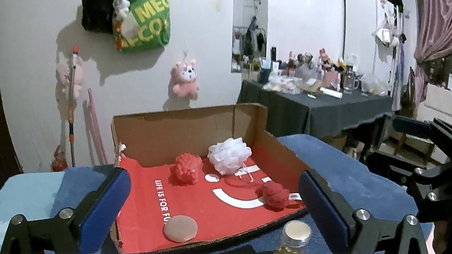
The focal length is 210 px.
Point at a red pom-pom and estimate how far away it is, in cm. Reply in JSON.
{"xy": [188, 167], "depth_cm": 39.5}
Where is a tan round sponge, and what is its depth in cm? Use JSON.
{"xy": [180, 228], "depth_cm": 28.7}
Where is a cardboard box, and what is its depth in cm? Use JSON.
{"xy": [155, 138], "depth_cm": 44.4}
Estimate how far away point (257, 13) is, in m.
1.35
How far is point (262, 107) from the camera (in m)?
0.49
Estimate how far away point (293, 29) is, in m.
1.50
